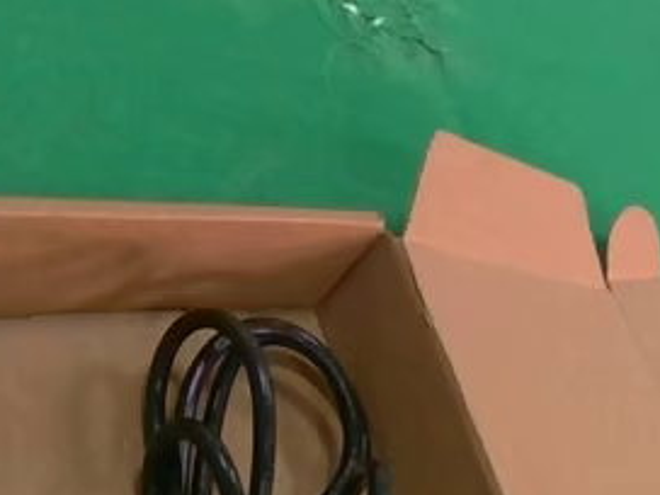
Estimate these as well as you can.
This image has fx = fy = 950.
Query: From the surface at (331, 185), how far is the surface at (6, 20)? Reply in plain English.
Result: Roughly 15.0 cm in a straight line.
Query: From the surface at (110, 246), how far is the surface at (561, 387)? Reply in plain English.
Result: Roughly 19.0 cm in a straight line.
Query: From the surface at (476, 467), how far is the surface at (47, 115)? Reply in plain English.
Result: Roughly 20.2 cm in a straight line.
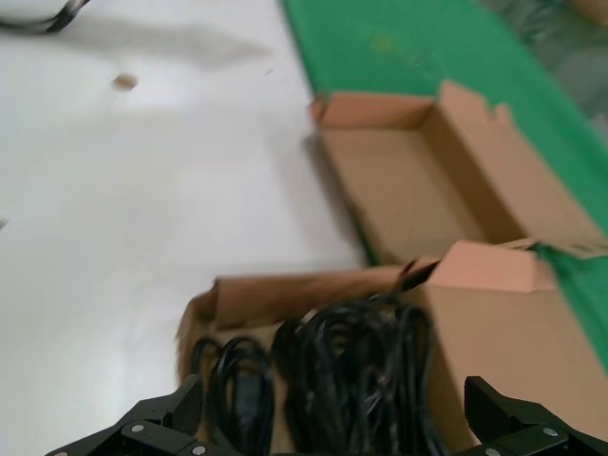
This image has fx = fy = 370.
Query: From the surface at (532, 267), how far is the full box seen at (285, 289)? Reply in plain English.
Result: Roughly 29.9 cm in a straight line.
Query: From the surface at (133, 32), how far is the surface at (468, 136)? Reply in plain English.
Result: Roughly 49.7 cm in a straight line.
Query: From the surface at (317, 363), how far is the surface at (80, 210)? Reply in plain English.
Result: Roughly 26.8 cm in a straight line.
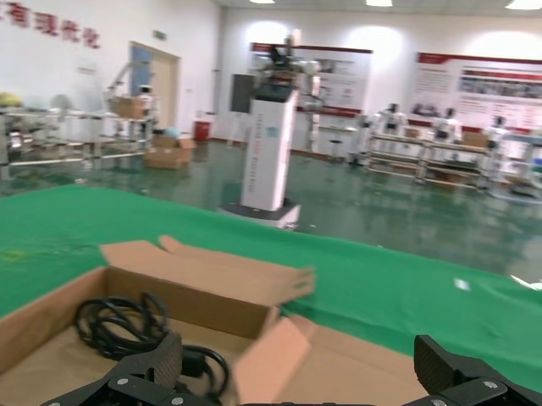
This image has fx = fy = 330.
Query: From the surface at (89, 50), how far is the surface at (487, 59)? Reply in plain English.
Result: Roughly 636.3 cm in a straight line.
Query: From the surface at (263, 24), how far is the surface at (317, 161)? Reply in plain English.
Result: Roughly 292.7 cm in a straight line.
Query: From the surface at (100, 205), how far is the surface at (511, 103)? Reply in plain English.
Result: Roughly 673.2 cm in a straight line.
